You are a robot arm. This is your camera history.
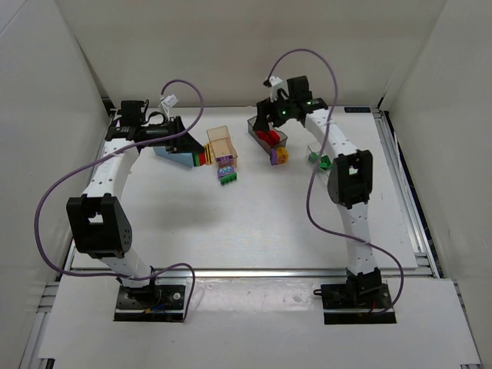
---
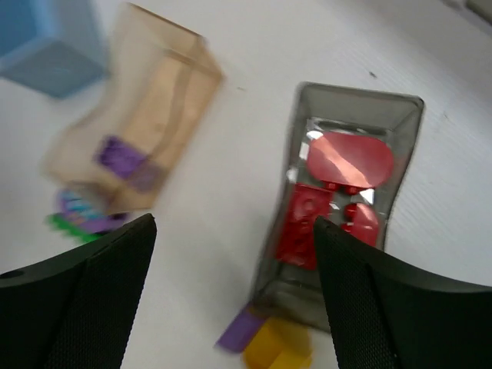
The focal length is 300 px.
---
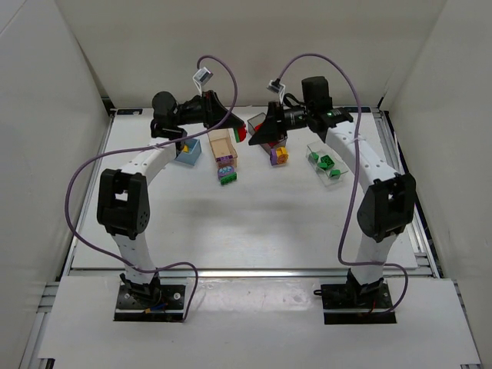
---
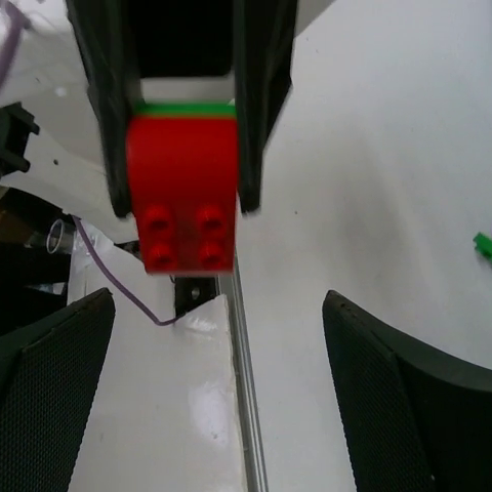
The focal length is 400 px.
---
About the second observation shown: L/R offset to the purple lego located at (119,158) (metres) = left 0.115
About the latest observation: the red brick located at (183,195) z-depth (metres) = 0.118
